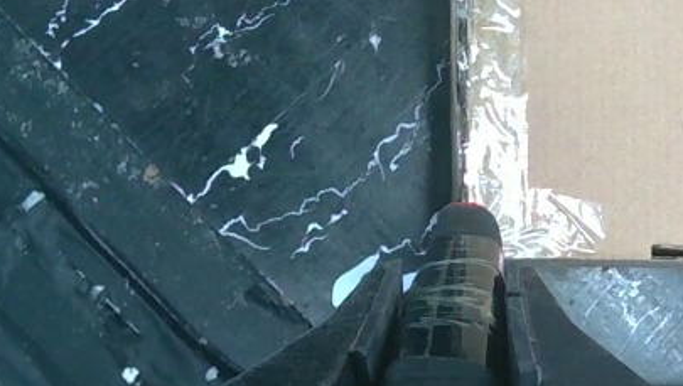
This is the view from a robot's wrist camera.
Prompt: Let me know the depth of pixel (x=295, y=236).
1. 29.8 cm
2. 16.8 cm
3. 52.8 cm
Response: 1

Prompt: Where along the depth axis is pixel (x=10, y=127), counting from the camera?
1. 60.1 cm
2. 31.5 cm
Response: 2

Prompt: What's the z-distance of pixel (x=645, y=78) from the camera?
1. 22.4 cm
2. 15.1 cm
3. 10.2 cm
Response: 1

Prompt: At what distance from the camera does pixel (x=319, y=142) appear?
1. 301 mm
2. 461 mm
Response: 1

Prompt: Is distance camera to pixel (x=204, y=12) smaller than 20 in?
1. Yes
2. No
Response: 1

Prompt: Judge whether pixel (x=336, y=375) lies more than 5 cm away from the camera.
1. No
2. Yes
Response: 2

